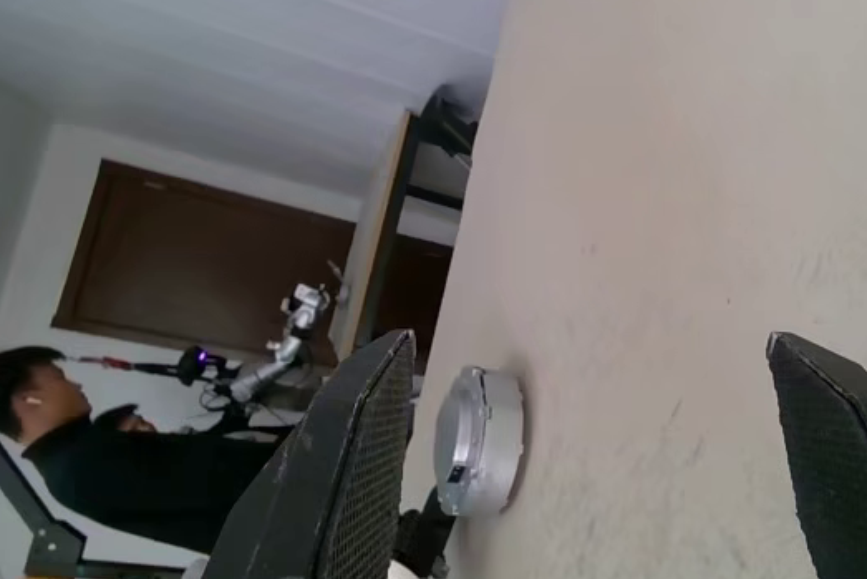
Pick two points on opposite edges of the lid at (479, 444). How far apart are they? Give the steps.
Physical size ≈ 8.8 cm
Edge pixels: (479, 367), (479, 515)
Apparent size = 515 - 367 = 148 px
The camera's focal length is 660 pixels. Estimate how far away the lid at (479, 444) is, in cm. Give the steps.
Depth = focal length * physical size / apparent size = 660 * 8.8 / 148 = 39.2 cm
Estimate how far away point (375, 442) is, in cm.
8.2
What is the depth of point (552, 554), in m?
0.31
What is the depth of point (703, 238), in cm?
25.9
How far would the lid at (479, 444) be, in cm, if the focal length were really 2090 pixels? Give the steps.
Depth = focal length * physical size / apparent size = 2090 * 8.8 / 148 = 124.3 cm
